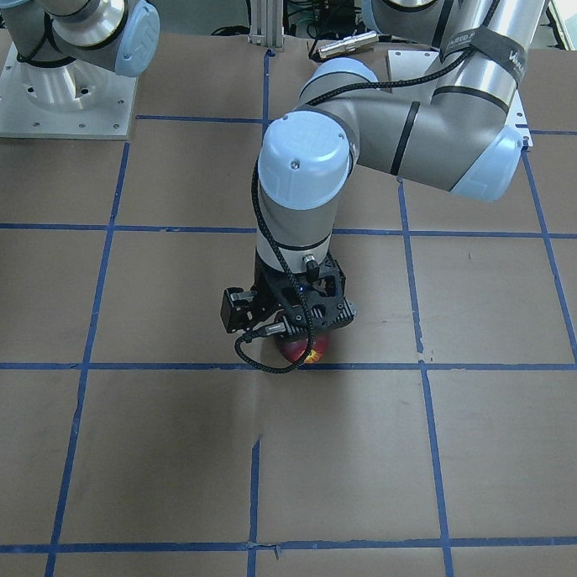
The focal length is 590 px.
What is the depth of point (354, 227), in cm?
98.5
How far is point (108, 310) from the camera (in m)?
0.893
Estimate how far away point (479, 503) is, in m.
0.773
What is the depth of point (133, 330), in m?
0.871
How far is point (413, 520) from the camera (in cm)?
75.9
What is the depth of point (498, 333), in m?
0.900
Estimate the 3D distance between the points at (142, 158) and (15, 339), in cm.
37.6
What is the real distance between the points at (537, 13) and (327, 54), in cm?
65.5
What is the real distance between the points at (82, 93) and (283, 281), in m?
0.682
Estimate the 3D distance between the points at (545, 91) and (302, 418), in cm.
82.2
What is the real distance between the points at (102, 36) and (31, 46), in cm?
18.5
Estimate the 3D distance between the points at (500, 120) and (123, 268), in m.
0.614
